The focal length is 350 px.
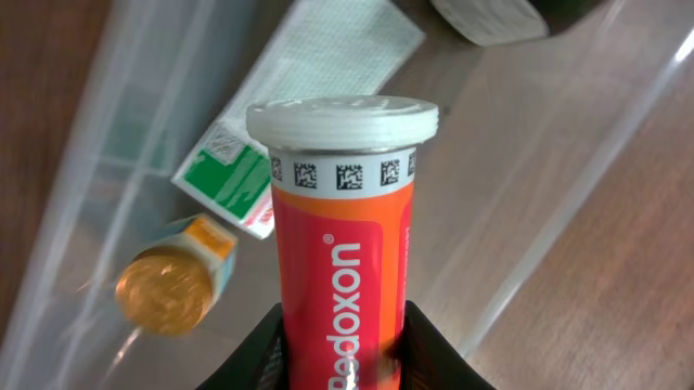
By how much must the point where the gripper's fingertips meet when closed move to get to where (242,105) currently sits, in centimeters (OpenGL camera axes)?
(-4.4, 7.2, -5.5)

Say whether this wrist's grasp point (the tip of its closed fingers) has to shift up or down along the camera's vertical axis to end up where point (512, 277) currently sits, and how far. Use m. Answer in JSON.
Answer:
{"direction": "down", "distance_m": 0.021}

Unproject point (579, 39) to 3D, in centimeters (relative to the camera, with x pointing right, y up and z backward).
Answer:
(12.6, 8.5, -18.9)

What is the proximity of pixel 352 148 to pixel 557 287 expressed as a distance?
9.46 inches

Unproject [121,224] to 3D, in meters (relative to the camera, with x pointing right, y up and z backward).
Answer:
(-0.127, -0.016, -0.196)

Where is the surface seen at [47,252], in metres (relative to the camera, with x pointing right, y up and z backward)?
(-0.171, -0.032, -0.197)

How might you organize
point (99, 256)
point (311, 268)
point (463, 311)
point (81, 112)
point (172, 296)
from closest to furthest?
point (311, 268) → point (172, 296) → point (81, 112) → point (99, 256) → point (463, 311)

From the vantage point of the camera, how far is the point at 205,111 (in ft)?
0.596

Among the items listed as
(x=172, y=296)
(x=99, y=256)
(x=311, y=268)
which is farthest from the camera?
(x=99, y=256)

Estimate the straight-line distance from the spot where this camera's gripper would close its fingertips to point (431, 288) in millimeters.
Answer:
147

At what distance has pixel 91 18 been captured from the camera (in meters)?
0.164

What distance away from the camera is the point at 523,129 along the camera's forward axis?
0.663 ft

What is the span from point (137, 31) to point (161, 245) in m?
0.103

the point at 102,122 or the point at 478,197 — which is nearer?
the point at 102,122

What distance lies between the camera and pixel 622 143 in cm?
21.2

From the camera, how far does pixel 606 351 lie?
264 millimetres

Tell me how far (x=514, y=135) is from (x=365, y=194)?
170 mm

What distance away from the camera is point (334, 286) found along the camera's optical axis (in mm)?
70

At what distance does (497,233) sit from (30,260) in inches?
10.83

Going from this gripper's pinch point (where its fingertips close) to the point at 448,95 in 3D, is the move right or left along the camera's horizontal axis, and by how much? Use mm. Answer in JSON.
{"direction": "right", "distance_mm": 55}

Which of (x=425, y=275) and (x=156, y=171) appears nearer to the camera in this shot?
(x=156, y=171)

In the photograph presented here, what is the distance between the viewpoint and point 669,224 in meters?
0.234

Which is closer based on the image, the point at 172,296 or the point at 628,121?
the point at 172,296

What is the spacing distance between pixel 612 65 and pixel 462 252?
0.447ft

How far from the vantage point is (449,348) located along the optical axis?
68mm

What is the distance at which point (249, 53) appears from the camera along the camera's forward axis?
6.90 inches

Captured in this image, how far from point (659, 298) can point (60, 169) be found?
0.394 m
